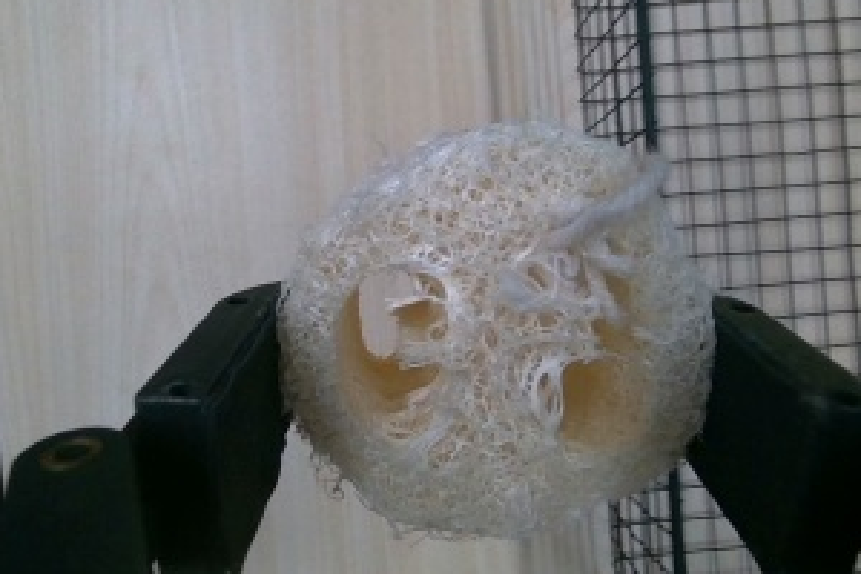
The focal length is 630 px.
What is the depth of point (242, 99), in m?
0.253
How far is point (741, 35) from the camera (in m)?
0.252
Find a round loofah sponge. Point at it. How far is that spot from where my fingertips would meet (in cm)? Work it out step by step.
Where the fingertips would meet: at (467, 314), depth ~ 11.2 cm
Round loofah sponge: at (497, 253), depth ~ 6.9 cm
Forward = object depth - fingertip depth = 6.9 - 11.2 = -4.3 cm
Right of the fingertips ~ 0.0 cm
Down from the fingertips ~ -0.9 cm
Total distance = sqrt(forward**2 + right**2 + down**2) = sqrt((-4.3)**2 + 0.0**2 + (-0.9)**2) = 4.4 cm
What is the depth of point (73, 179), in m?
0.253
